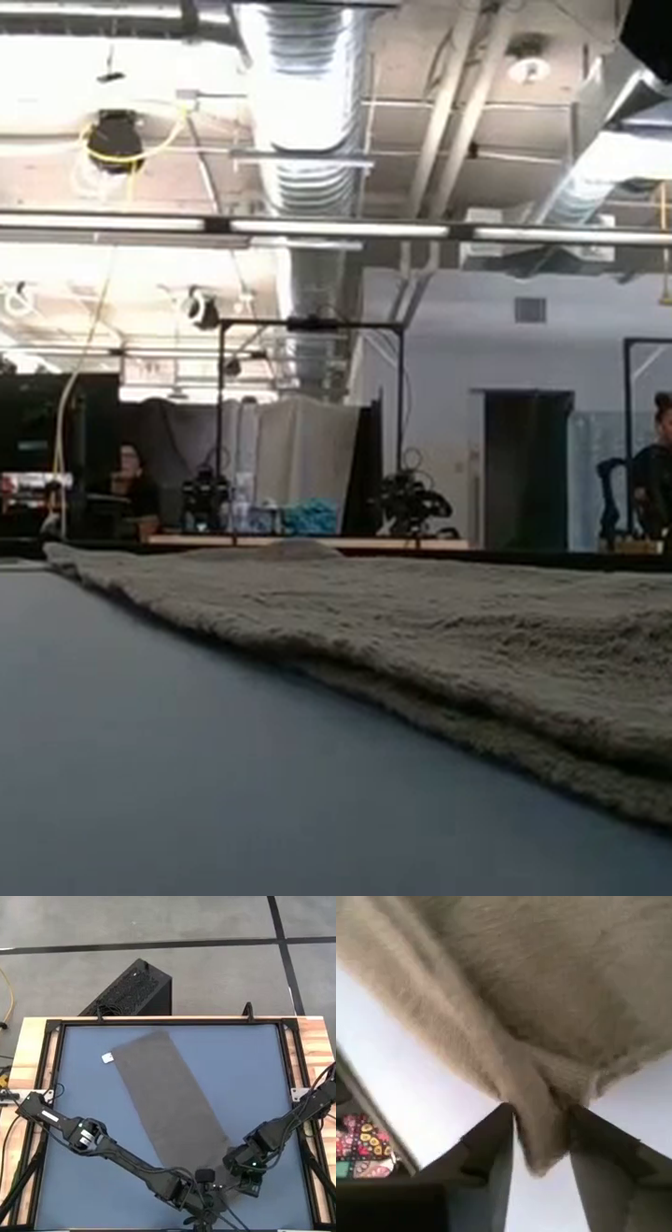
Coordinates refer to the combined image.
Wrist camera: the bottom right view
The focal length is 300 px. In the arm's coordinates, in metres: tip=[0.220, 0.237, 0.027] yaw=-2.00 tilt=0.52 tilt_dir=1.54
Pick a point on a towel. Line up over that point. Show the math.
Towel: pixel (539, 1115)
Spot straight below the gripper: (539, 1116)
Error right in the image ≈ 0.000 m
Error up in the image ≈ 0.000 m
Image right, in the arm's axes = (cos(yaw), sin(yaw)) = (cos(-2.00), sin(-2.00)) = (-0.416, -0.909)
Image up, in the arm's axes = (-sin(yaw), cos(yaw)) = (0.909, -0.416)
Move = error right * image right + error up * image up = 0.000 * (-0.416, -0.909) + 0.000 * (0.909, -0.416) = (0.000, 0.000) m
New position = tip + move = (0.220, 0.237) + (0.000, 0.000) = (0.220, 0.237) m
Length of the move = sqrt(0.000^2 + 0.000^2) = 0.000 m
Lined up already (within 0.02 m)? 0.000 < 0.02, so yes
